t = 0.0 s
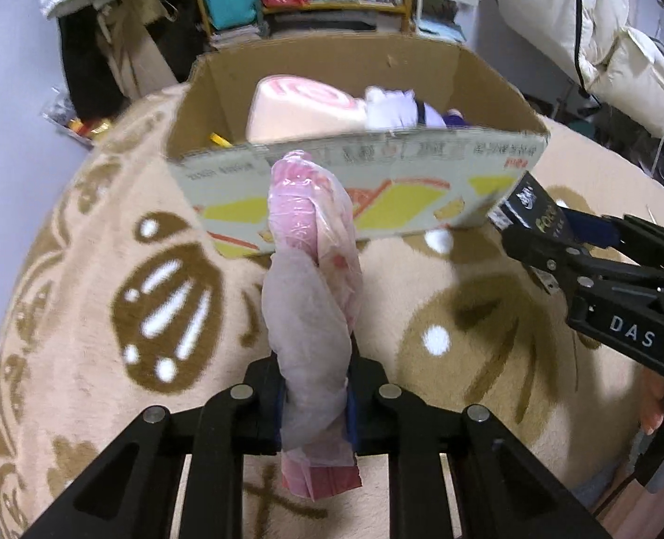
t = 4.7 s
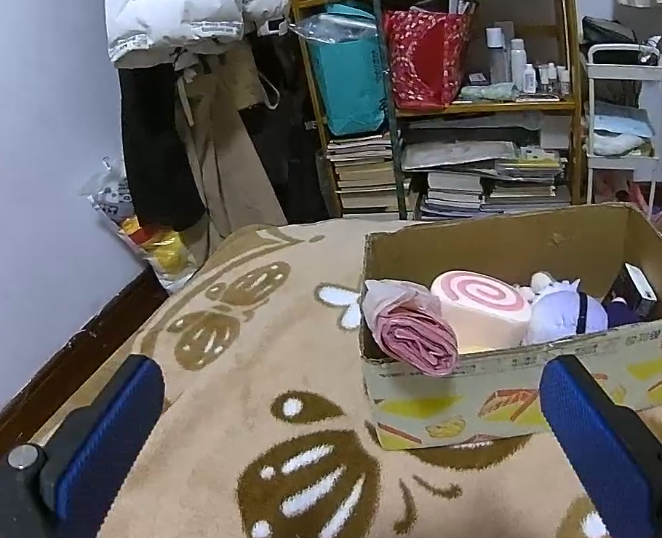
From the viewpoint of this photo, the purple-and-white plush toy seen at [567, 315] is 28.7 centimetres away.
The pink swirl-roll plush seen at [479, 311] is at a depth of 30.5 centimetres.
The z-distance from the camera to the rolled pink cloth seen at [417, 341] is 22.2 centimetres.
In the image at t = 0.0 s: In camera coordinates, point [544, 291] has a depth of 21.2 centimetres.
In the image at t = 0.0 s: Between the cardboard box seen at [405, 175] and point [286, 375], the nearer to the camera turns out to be point [286, 375].
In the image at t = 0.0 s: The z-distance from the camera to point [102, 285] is 20.3 centimetres.
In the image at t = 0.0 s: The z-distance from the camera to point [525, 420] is 16.7 centimetres.
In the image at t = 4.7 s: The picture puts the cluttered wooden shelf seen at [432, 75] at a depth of 99.8 centimetres.
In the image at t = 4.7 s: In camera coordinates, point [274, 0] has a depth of 91.2 centimetres.
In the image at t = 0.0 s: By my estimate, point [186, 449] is 6.0 centimetres from the camera.
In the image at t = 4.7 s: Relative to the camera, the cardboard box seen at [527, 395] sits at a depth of 27.2 centimetres.
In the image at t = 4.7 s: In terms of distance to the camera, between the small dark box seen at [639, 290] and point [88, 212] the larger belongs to point [88, 212].
